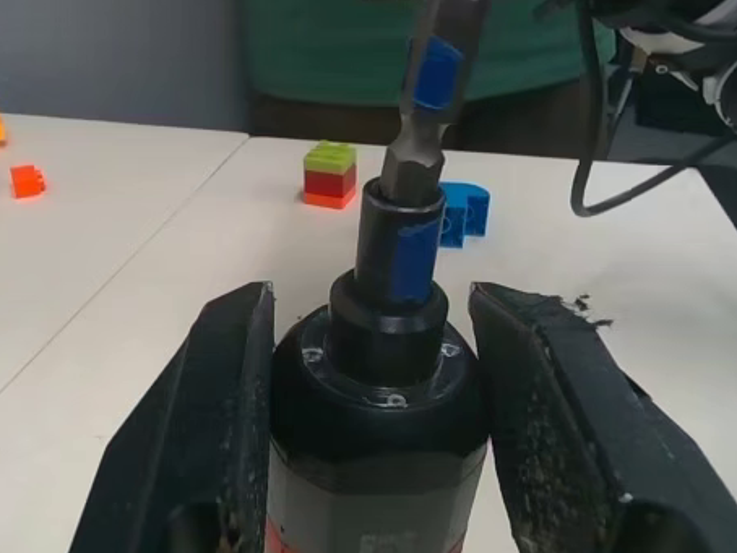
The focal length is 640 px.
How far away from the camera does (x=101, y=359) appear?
331mm

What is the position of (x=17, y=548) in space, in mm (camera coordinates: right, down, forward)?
(-134, 104, 237)

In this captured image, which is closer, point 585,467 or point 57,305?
point 585,467

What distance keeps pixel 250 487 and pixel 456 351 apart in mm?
34

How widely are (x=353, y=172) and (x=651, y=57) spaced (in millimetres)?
244

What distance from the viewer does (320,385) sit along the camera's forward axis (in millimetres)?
81

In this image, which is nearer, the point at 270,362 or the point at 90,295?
the point at 270,362

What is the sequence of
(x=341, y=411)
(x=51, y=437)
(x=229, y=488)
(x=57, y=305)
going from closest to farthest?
(x=229, y=488) → (x=341, y=411) → (x=51, y=437) → (x=57, y=305)

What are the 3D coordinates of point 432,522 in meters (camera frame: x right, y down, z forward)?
(0.008, 0.032, 0.085)

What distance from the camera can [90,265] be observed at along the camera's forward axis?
41.1 centimetres

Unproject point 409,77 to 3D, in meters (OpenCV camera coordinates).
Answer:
(0.004, -0.022, 0.070)

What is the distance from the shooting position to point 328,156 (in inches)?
18.57

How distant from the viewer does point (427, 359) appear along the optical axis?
8.1cm

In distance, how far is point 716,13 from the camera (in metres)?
0.240

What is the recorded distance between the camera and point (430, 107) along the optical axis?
0.228 ft

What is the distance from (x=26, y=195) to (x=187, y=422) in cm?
51.6

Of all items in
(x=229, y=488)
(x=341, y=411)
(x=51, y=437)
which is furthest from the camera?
(x=51, y=437)

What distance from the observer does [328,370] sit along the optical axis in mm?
83

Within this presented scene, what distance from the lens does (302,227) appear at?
455 mm

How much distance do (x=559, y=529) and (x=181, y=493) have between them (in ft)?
0.127

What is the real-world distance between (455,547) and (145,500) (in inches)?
1.97

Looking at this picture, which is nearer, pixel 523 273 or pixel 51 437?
pixel 51 437
